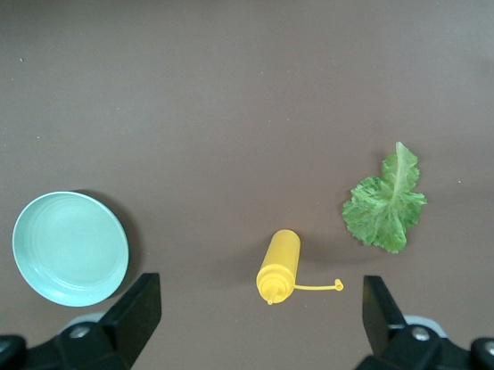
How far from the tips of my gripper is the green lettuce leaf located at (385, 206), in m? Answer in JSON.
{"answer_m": 0.391}
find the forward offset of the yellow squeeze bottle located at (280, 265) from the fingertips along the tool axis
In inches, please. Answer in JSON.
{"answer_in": 9.8}
